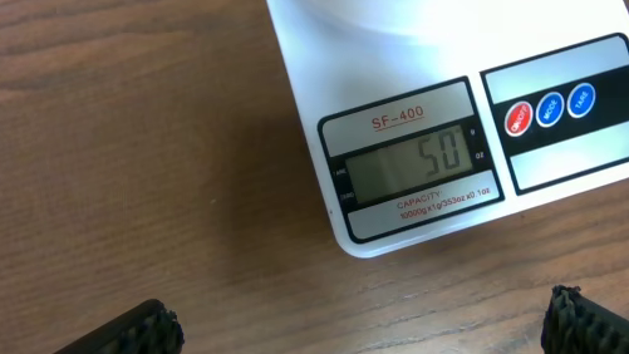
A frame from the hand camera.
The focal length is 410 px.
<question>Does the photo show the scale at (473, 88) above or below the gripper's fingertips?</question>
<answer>above</answer>
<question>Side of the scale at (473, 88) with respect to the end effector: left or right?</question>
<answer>right</answer>
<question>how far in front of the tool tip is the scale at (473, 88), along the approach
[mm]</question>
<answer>104 millimetres</answer>
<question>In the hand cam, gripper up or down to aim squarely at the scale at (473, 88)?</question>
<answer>up</answer>
